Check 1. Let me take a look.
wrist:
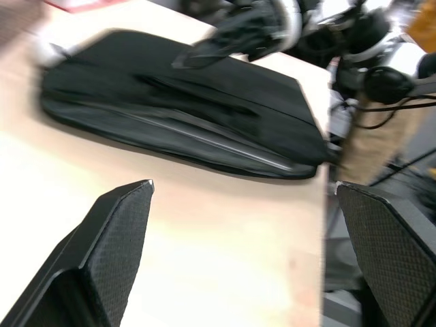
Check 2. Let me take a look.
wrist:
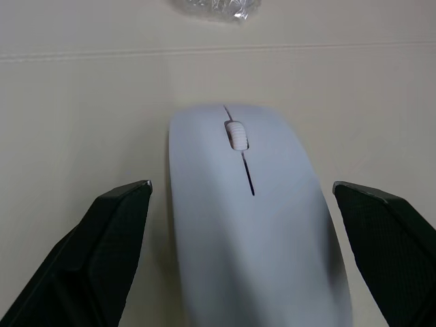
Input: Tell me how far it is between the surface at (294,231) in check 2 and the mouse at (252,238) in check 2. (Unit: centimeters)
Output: Approx. 1.5 centimeters.
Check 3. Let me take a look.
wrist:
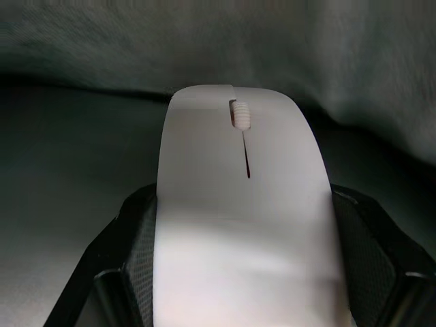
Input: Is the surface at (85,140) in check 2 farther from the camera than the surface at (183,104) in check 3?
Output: Yes.
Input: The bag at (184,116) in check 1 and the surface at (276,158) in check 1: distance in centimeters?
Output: Approx. 12.6 centimeters.
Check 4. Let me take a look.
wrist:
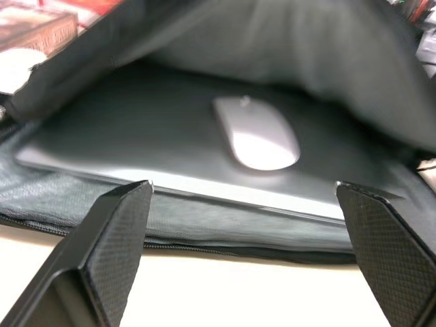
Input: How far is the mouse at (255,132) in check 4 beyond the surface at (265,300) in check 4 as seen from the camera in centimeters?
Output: Approx. 7.3 centimeters.
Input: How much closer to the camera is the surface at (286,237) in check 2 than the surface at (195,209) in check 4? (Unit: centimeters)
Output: 9.5 centimeters.
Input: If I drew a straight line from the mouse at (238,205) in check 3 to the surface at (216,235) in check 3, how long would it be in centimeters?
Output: Approx. 1.1 centimeters.
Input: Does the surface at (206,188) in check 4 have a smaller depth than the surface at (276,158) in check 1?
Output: Yes.
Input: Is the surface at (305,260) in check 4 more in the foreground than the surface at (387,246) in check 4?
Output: No.
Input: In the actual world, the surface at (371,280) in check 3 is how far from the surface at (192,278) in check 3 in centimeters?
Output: Approx. 4.5 centimeters.
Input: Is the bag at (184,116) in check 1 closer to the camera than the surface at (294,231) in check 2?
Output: No.
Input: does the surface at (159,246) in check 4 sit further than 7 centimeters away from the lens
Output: Yes.
